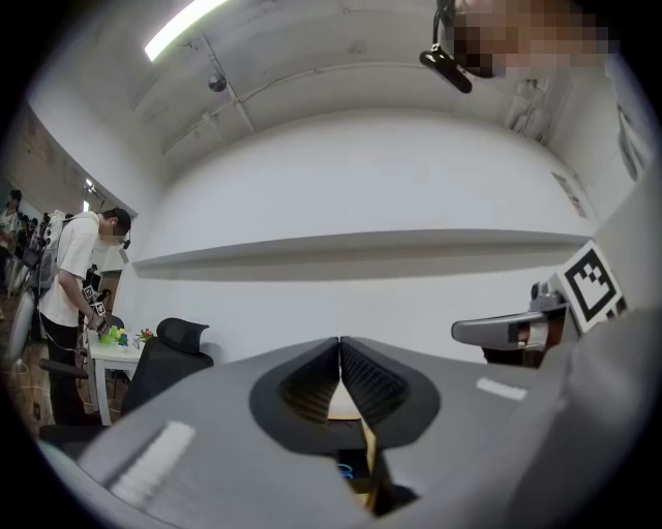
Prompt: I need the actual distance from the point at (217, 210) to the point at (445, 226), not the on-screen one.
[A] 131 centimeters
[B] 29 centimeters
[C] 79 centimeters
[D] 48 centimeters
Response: [A] 131 centimeters

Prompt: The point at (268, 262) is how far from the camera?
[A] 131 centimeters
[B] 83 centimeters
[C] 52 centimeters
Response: [B] 83 centimeters

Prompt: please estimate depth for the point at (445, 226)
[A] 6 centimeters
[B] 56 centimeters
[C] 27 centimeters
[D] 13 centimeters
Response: [B] 56 centimeters

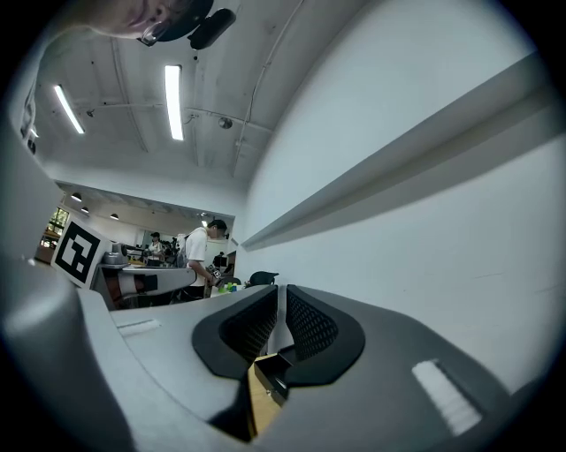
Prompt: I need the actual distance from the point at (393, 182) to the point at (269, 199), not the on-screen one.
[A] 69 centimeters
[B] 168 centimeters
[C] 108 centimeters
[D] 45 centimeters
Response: [C] 108 centimeters

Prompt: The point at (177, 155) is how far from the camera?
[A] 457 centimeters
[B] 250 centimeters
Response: [B] 250 centimeters

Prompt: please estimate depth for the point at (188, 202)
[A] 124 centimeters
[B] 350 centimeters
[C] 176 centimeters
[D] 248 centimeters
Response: [D] 248 centimeters

